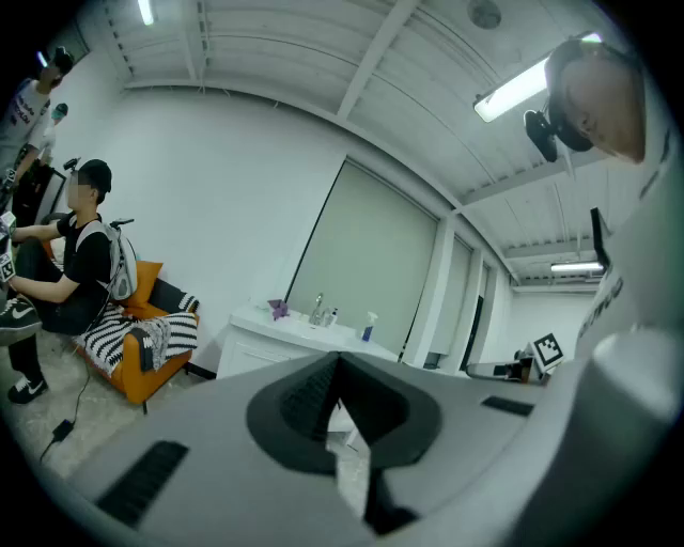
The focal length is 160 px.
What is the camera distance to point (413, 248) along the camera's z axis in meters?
1.904

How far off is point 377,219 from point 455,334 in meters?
2.161

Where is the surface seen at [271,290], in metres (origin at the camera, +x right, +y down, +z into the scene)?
(-0.521, 0.125, 1.176)

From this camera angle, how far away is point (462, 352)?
1.950m

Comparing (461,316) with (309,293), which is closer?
(309,293)

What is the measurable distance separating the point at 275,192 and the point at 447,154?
1887mm

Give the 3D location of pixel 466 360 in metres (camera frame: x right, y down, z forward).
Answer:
(2.366, 1.631, 2.343)

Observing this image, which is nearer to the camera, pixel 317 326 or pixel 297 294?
pixel 317 326

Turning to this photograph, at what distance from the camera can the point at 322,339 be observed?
86.9 cm

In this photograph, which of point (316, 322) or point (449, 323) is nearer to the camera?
point (316, 322)

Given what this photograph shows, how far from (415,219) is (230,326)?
7.207 feet

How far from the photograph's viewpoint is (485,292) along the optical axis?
253.8 centimetres

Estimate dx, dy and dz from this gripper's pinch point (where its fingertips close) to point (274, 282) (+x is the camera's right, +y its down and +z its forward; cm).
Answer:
(-51.4, 1.5, 107.4)

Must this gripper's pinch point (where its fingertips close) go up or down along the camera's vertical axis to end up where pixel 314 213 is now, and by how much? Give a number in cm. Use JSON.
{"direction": "up", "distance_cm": 57.0}

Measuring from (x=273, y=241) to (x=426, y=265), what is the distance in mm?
1856

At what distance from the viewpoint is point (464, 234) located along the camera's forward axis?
7.014 feet

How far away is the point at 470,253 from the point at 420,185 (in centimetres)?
159.5

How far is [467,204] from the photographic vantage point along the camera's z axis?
1.712 meters

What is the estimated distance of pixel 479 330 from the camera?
2393mm

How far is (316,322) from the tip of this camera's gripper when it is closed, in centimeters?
116.5

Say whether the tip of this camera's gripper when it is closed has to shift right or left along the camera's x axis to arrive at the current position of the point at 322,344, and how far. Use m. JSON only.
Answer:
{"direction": "left", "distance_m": 0.101}

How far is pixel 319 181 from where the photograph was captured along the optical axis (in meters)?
1.335

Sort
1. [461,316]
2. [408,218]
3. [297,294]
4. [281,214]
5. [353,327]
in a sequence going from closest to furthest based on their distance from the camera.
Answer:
[281,214] < [297,294] < [353,327] < [408,218] < [461,316]

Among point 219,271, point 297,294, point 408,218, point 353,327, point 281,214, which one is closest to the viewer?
point 219,271

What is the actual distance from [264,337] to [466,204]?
8.507ft

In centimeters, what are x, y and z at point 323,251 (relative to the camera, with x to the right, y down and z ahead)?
(-16.0, -21.1, 151.2)

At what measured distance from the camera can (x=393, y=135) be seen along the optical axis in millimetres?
1413
